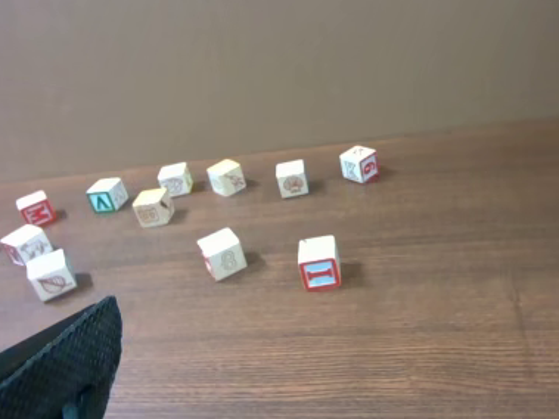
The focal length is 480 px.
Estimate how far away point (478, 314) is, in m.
0.33
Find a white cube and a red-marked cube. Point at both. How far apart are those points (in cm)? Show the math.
White cube: at (220, 248), depth ≈ 40.9 cm
Red-marked cube: at (319, 258), depth ≈ 37.4 cm
Difference in the image plane ≈ 8.7 cm
Depth difference = 40.9 − 37.4 = 3.5 cm
Straight-line distance = √(difference in the image plane² + depth difference²) = √(8.7² + 3.5²) = 9.4 cm
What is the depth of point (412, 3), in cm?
56.3
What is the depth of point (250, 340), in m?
0.35
